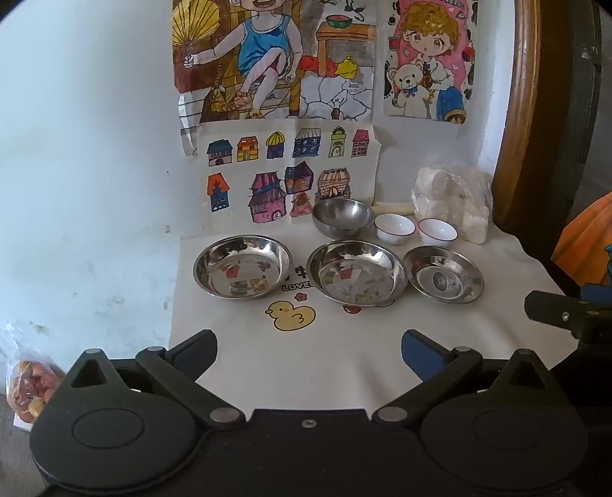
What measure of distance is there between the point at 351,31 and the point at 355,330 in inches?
20.86

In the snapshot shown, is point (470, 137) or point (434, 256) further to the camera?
point (470, 137)

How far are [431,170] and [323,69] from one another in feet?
0.999

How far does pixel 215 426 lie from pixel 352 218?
554 mm

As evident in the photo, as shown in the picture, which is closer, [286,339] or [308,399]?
[308,399]

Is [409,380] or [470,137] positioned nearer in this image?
[409,380]

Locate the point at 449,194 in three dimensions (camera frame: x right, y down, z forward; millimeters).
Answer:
(309, -153, 562)

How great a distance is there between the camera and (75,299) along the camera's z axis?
1.824 feet

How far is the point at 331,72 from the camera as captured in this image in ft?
1.461

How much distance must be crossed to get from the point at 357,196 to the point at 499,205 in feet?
1.313

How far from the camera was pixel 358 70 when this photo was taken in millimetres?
451

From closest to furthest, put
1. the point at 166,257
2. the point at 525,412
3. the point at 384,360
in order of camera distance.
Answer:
the point at 525,412
the point at 384,360
the point at 166,257

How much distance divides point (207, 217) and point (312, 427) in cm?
55.7

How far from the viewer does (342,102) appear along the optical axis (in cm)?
48.8

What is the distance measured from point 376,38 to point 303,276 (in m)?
0.484

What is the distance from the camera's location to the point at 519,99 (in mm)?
457

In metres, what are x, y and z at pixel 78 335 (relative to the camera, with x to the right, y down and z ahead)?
(-0.683, 0.210, 0.622)

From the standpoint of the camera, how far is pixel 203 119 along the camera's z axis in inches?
17.17

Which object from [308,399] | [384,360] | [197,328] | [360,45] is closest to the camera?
[308,399]

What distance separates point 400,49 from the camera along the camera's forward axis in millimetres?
437

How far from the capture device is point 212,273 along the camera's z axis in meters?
0.466

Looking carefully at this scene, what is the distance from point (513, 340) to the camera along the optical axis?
0.362 m

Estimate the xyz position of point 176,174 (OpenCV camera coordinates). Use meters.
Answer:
(-0.251, -0.169, 0.482)
